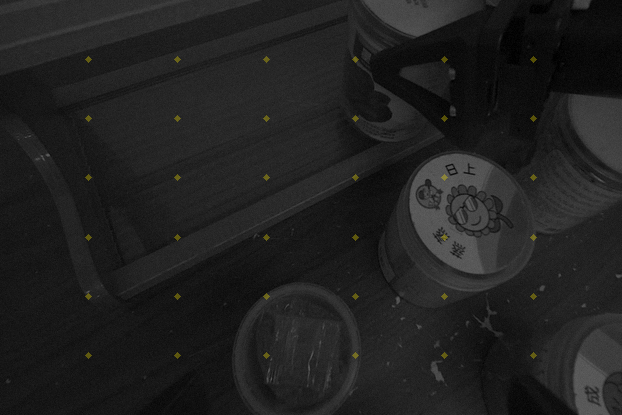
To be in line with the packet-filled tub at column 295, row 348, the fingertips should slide 0.032 metres to the left.
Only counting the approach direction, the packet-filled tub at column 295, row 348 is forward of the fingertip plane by 0.057 metres.
